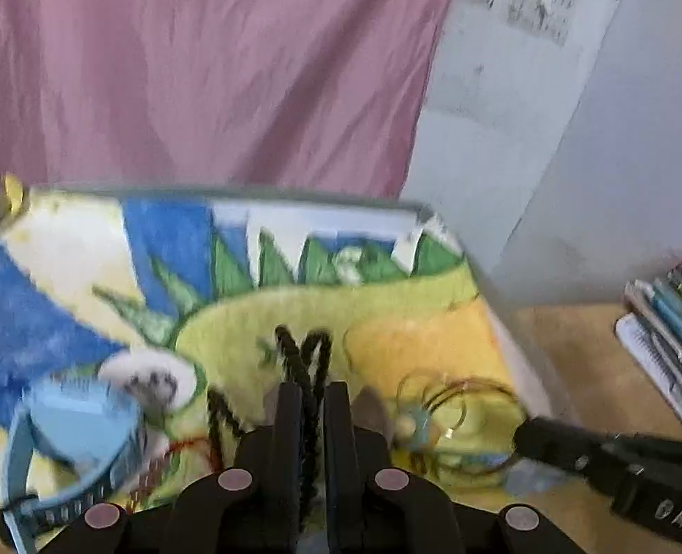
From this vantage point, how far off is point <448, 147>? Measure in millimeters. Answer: about 921 millimeters
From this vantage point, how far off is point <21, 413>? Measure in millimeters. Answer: about 131 millimeters
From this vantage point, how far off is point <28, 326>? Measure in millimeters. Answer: about 197 millimeters
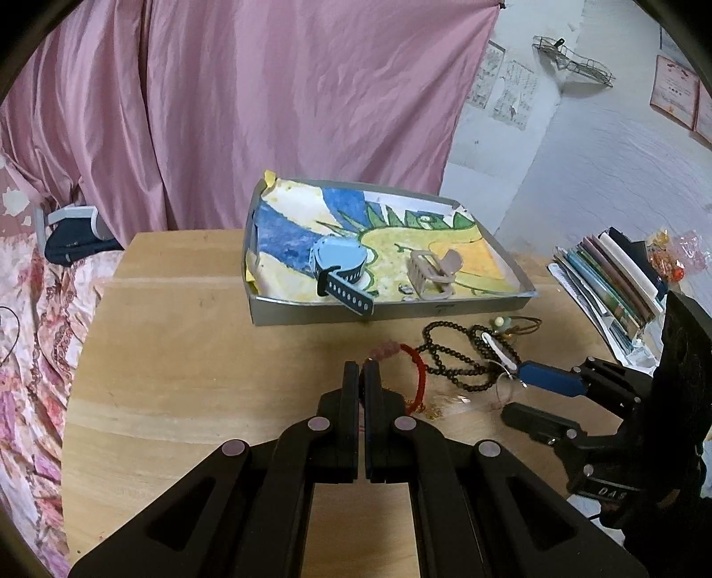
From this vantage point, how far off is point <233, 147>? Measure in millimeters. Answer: about 669 millimeters
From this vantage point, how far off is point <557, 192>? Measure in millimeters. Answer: about 837 millimeters
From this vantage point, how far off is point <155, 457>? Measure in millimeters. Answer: about 128 millimeters
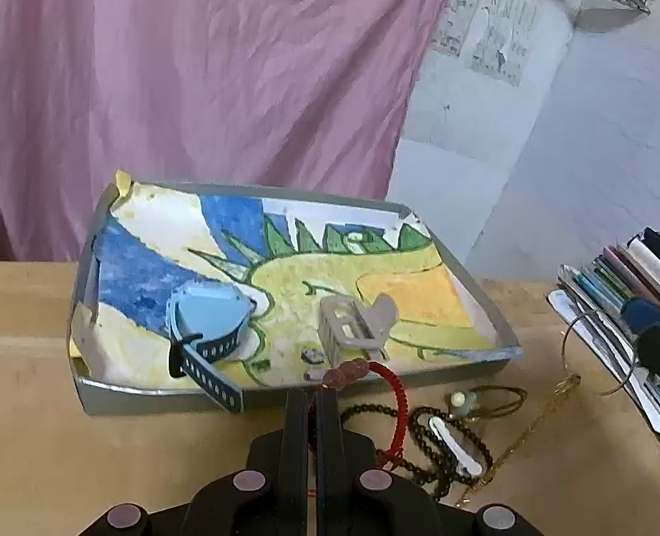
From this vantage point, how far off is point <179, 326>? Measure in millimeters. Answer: about 235 millimeters
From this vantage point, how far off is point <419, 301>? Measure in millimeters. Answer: about 396 millimeters
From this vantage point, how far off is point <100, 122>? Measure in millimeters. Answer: about 687 millimeters
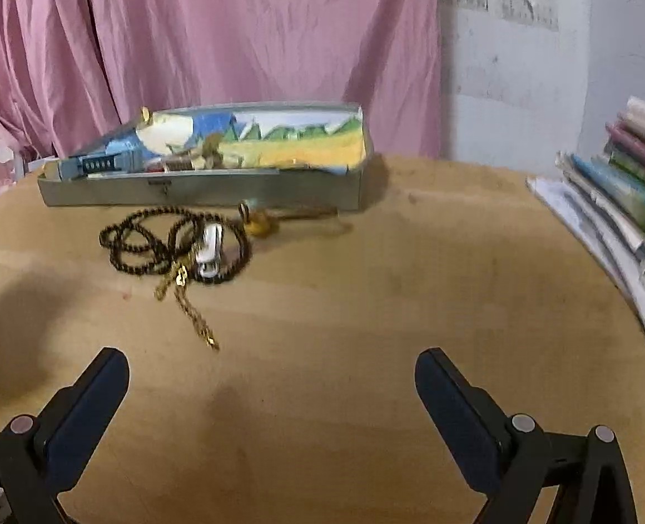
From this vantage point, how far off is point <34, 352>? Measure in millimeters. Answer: about 146 millimeters
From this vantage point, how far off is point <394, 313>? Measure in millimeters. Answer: about 186 millimeters
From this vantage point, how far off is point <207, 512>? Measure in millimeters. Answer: about 99 millimeters
